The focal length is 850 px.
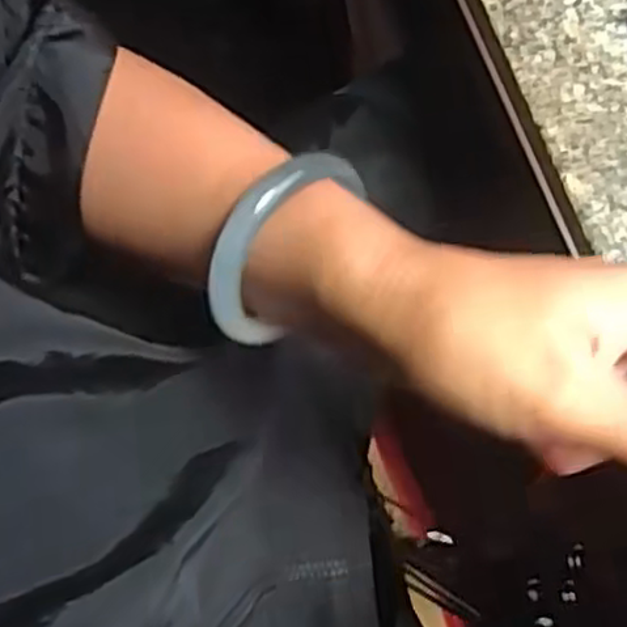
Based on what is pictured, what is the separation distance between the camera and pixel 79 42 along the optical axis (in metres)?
0.318

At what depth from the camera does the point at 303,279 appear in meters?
0.267

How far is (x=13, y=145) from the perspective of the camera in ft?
1.043

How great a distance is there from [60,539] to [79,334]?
0.062 m

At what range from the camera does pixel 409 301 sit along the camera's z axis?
0.774 feet

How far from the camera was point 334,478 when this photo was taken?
0.429 m

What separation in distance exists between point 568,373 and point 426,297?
0.044 metres

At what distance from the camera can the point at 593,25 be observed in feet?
1.223

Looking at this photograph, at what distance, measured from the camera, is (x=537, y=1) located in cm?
37.8

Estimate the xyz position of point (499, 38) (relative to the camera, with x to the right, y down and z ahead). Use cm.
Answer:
(8.7, -12.8, 37.7)

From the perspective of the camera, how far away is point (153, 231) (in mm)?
309

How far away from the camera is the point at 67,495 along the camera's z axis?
0.945 feet

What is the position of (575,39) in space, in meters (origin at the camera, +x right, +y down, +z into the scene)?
(0.122, -0.128, 0.372)

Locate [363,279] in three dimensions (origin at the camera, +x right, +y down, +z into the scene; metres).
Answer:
(0.015, -0.010, 0.247)
